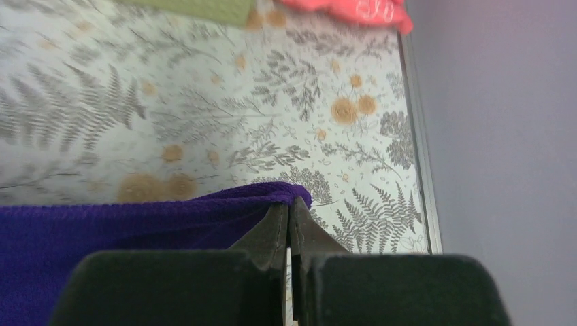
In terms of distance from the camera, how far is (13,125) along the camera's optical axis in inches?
11.42

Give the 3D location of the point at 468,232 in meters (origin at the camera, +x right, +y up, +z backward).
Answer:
(0.264, -0.098, -0.435)

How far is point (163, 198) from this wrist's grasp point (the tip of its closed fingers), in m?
0.222

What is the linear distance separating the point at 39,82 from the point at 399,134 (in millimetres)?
447

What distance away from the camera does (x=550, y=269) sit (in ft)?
1.116

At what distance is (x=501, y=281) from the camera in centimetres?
39.3

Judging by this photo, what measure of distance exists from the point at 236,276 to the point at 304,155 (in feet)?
1.152

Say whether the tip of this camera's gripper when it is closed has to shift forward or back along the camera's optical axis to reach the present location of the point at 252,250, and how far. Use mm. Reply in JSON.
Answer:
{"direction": "back", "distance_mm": 70}

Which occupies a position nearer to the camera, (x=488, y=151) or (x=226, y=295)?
(x=226, y=295)

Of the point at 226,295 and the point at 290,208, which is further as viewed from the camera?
the point at 290,208

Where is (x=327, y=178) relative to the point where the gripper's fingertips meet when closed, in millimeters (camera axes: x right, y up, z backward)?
(49, 1, -238)

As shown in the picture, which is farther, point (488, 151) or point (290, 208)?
point (488, 151)

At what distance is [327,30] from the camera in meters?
0.432

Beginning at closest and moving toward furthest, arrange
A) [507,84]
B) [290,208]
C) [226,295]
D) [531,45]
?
[226,295] → [290,208] → [531,45] → [507,84]

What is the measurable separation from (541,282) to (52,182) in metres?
0.555

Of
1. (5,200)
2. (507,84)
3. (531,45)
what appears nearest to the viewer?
(5,200)

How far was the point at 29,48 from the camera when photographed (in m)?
0.307

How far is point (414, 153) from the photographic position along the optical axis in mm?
442

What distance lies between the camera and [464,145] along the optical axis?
0.440 m

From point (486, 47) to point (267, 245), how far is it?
18.32 inches

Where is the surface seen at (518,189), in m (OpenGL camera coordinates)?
(0.289, -0.029, -0.371)

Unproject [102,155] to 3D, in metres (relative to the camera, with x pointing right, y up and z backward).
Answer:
(-0.200, 0.012, -0.310)

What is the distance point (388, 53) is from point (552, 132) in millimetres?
239

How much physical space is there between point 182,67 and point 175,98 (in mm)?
42

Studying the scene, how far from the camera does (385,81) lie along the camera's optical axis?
44.9 cm

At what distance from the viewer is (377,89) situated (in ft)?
1.447

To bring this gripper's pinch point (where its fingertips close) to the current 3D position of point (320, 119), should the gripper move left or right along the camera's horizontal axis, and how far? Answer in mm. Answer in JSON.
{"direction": "right", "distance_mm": 40}
